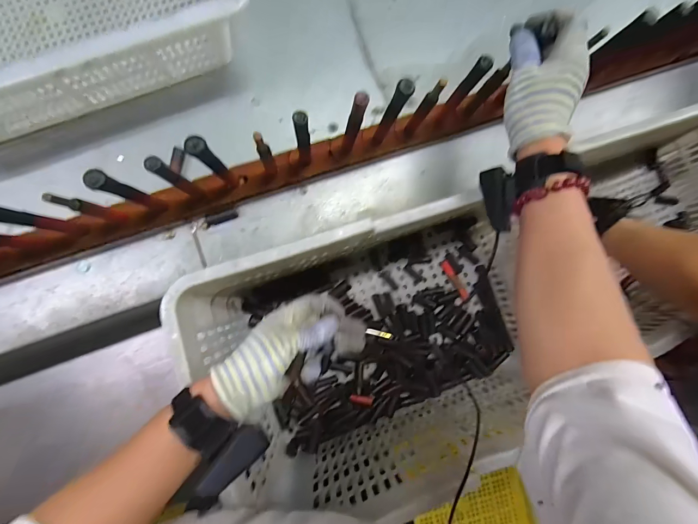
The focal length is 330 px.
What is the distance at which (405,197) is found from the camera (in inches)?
20.88

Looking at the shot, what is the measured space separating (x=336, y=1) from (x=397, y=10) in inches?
3.94

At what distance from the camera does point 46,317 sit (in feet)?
1.484

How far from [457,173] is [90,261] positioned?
0.567 meters

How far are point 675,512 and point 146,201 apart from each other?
55.8cm

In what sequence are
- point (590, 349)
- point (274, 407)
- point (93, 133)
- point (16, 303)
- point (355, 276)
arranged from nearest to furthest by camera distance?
point (590, 349)
point (16, 303)
point (93, 133)
point (274, 407)
point (355, 276)

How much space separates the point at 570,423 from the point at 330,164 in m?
0.410

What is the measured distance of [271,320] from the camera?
14.93 inches

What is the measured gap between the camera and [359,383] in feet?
2.109

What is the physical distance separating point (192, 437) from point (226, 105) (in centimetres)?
45.6

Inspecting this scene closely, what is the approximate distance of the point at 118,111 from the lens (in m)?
0.486

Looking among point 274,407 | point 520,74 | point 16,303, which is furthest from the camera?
point 274,407

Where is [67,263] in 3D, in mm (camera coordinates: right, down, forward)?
(-390, 3, 461)

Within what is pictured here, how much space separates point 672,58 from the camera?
535mm

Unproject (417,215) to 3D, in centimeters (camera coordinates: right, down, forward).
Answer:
(8.4, -5.6, 40.7)

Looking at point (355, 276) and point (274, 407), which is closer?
point (274, 407)

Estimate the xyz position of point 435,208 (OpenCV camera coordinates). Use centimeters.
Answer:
(10.7, -6.7, 41.4)

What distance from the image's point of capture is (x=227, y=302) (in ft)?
1.878

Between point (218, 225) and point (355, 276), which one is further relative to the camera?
point (355, 276)

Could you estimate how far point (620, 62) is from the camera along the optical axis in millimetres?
509

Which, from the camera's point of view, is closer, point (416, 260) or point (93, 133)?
point (93, 133)

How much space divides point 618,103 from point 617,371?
546 mm

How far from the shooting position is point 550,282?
11.10 inches
